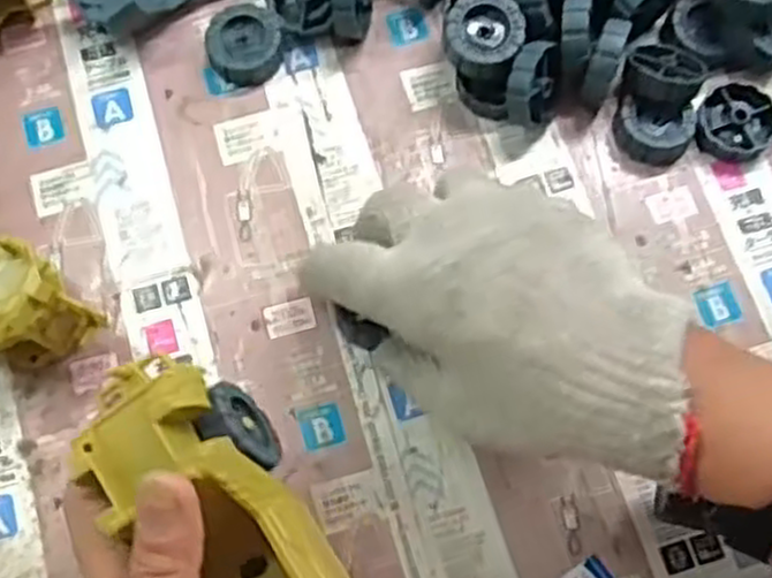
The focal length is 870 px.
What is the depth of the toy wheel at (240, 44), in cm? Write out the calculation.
Edges: (245, 0), (245, 89)
Physical size ~ 4.5 cm
Apparent size = 89 - 0 = 89 px
Distance = focal length * physical size / apparent size = 870 * 4.5 / 89 = 44.0 cm
